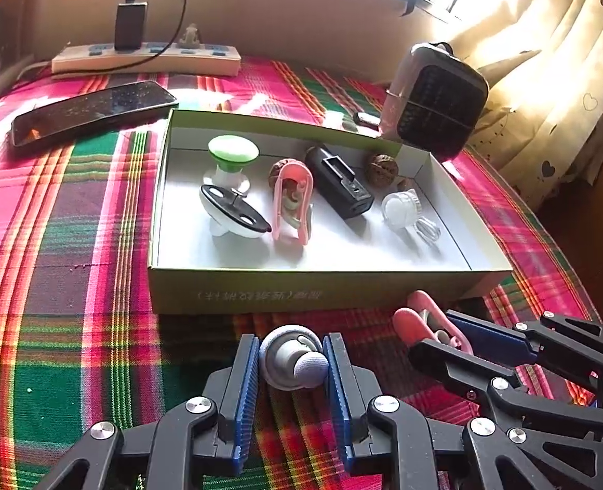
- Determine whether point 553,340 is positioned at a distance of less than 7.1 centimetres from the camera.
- no
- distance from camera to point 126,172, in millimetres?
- 200 millimetres
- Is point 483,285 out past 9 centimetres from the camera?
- yes
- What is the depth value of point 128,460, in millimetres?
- 57 millimetres
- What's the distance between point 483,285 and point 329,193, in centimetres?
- 13.4 centimetres
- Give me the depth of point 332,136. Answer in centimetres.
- 25.7 centimetres
